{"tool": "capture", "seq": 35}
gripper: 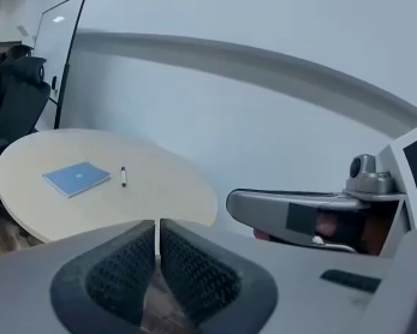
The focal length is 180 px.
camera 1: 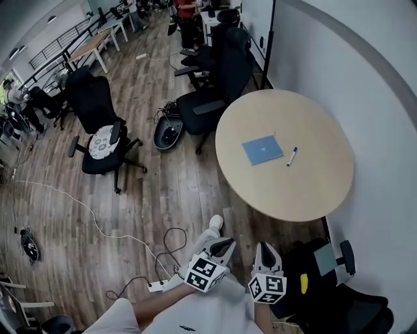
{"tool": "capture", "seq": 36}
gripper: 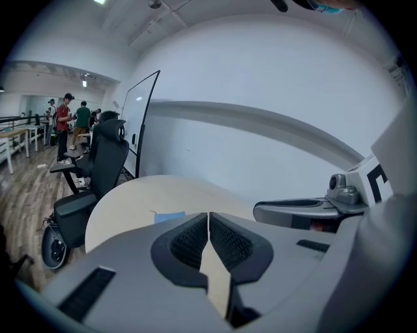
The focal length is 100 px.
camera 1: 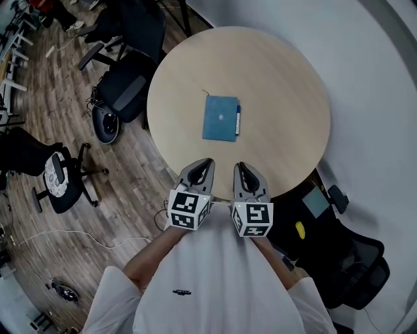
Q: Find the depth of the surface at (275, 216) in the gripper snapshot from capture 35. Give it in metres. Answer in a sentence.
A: Looking through the camera, the surface at (275, 216) in the gripper snapshot from capture 35 is about 0.144 m away.
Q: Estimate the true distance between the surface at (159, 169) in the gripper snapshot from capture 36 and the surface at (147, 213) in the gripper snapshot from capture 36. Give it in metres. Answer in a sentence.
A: Measured point to point, the surface at (159, 169) in the gripper snapshot from capture 36 and the surface at (147, 213) in the gripper snapshot from capture 36 are 1.148 m apart.
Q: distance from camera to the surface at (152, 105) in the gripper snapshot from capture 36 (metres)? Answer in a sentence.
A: From the lens, the surface at (152, 105) in the gripper snapshot from capture 36 is about 1.360 m away.
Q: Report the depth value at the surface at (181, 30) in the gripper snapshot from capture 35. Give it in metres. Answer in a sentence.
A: In camera coordinates, the surface at (181, 30) in the gripper snapshot from capture 35 has a depth of 0.935 m.
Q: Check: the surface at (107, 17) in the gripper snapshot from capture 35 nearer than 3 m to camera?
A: Yes
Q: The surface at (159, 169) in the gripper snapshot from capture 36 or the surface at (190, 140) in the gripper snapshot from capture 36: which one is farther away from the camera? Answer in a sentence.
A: As for the surface at (159, 169) in the gripper snapshot from capture 36 and the surface at (190, 140) in the gripper snapshot from capture 36, the farther away is the surface at (159, 169) in the gripper snapshot from capture 36.
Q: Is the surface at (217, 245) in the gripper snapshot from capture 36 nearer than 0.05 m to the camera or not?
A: No
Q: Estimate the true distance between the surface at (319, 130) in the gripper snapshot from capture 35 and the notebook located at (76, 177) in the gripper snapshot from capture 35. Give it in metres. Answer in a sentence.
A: Going straight from the surface at (319, 130) in the gripper snapshot from capture 35 to the notebook located at (76, 177) in the gripper snapshot from capture 35 covers 1.238 m.
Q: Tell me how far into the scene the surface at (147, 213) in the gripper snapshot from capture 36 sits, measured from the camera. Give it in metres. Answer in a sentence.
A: Along the camera's viewing axis, the surface at (147, 213) in the gripper snapshot from capture 36 is 0.427 m out.
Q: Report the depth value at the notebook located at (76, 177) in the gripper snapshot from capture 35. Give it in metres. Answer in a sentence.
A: The camera sees the notebook located at (76, 177) in the gripper snapshot from capture 35 at a depth of 0.577 m.
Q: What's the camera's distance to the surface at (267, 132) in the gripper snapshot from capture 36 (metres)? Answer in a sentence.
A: The surface at (267, 132) in the gripper snapshot from capture 36 has a depth from the camera of 0.791 m.
